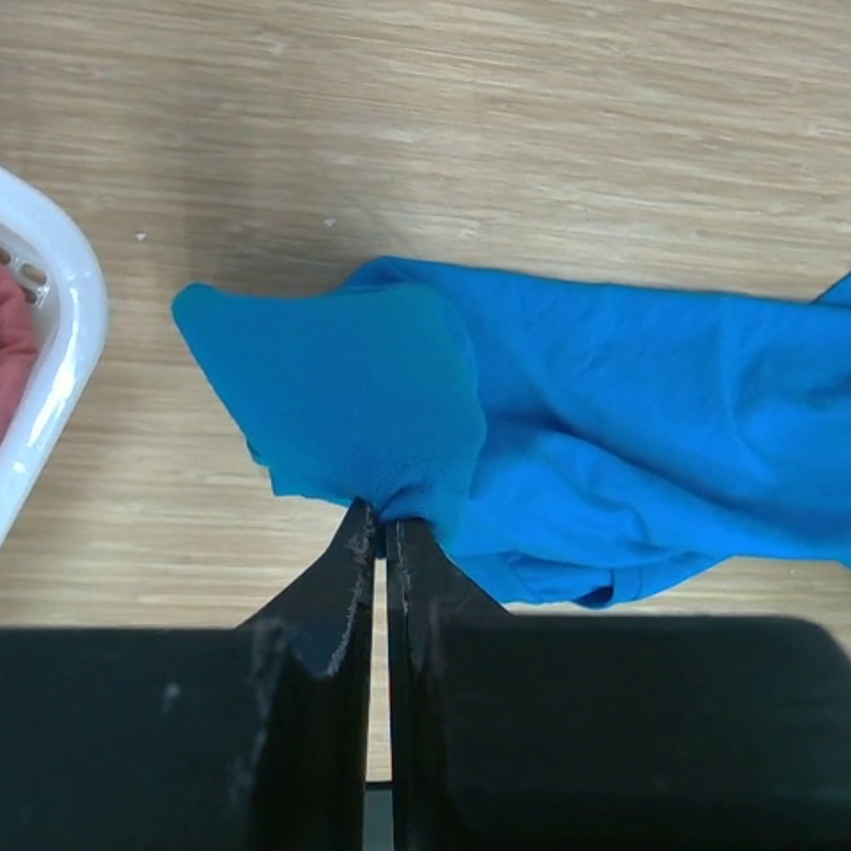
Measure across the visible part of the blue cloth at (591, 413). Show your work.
True size ~ 16.0 cm
Endpoints: (575, 284), (615, 601)
Apparent size = sqrt((615 - 575)**2 + (601 - 284)**2) = 320 px
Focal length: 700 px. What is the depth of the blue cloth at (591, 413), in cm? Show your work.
Distance from the camera = focal length * true size / apparent size = 700 * 16.0 / 320 = 35.0 cm
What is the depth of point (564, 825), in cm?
2.9
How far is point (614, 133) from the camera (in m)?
0.309
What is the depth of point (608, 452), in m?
0.323
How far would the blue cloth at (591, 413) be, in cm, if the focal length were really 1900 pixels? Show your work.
Distance from the camera = focal length * true size / apparent size = 1900 * 16.0 / 320 = 95.0 cm
